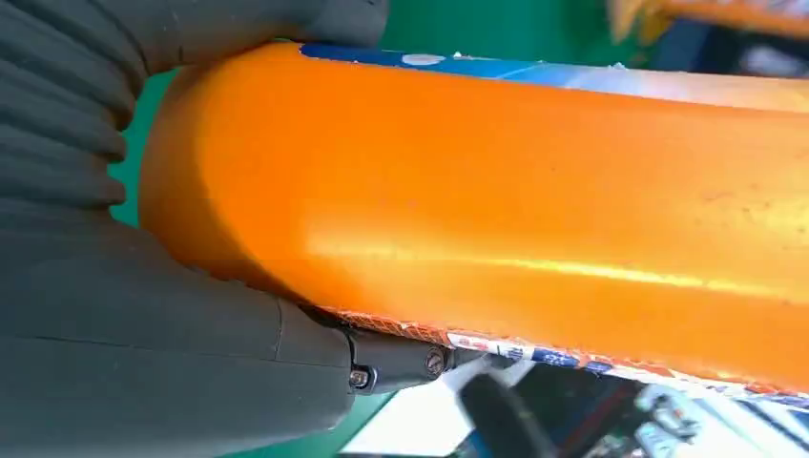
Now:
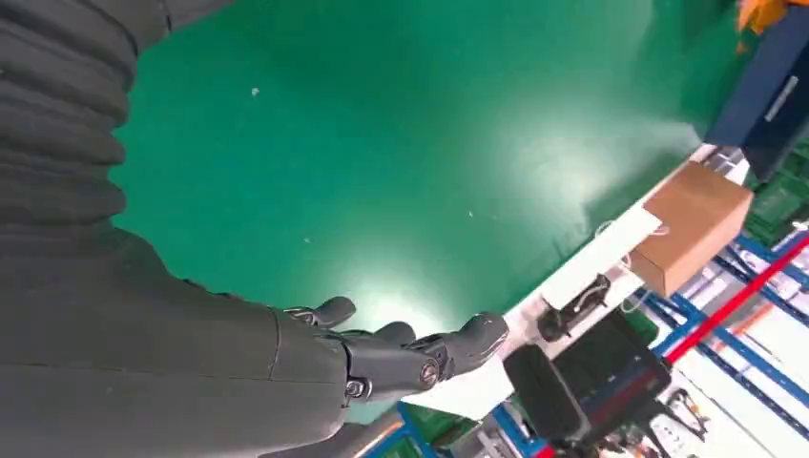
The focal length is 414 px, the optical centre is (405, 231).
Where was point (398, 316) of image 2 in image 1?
hidden
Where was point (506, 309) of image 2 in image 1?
hidden
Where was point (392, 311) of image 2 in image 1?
hidden
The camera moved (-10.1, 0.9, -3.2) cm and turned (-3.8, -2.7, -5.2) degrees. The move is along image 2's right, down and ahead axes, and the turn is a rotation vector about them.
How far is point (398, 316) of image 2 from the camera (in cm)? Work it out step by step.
In image 1: hidden, so can't triangulate
Depth by eye ≈ 58.9 cm
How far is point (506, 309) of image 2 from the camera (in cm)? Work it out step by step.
In image 1: hidden, so can't triangulate
Depth by eye ≈ 77.7 cm
